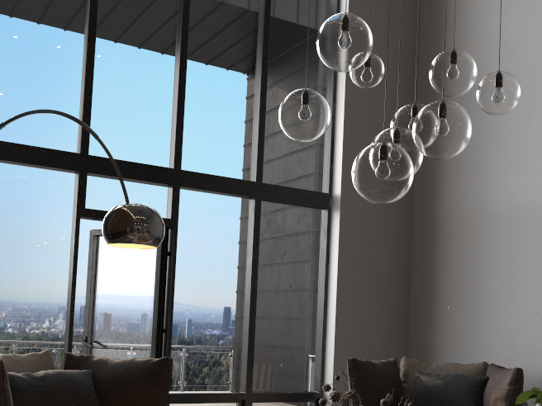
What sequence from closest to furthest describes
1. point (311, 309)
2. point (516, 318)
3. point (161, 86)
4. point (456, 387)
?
point (456, 387) < point (516, 318) < point (161, 86) < point (311, 309)

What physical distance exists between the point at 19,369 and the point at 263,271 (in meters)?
3.16

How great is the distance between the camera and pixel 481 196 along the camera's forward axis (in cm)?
700

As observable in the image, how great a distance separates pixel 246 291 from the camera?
701cm

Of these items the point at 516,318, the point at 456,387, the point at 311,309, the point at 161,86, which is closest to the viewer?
the point at 456,387

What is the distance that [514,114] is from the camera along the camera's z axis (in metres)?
6.79

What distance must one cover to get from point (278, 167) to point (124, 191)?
368cm

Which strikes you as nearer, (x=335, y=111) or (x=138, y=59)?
(x=138, y=59)

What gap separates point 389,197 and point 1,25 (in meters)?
4.63

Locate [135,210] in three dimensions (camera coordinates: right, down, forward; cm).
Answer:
(-67, 4, 363)

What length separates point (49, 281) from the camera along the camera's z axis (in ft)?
20.1

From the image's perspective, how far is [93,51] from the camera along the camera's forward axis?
6.48 metres

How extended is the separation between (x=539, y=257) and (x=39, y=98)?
4523 mm

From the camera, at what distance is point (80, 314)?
2233cm

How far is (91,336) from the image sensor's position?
6852mm

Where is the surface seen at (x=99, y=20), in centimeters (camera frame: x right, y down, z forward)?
(-152, -161, 666)

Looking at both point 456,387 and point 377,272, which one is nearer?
point 456,387

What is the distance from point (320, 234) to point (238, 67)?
1.87 meters

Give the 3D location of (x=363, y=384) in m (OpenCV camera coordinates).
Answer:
(0.76, 1.48, 5.80)

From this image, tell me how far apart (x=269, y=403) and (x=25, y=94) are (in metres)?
3.61

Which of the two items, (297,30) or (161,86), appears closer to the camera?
(161,86)

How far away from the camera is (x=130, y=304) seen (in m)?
6.72

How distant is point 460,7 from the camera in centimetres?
766
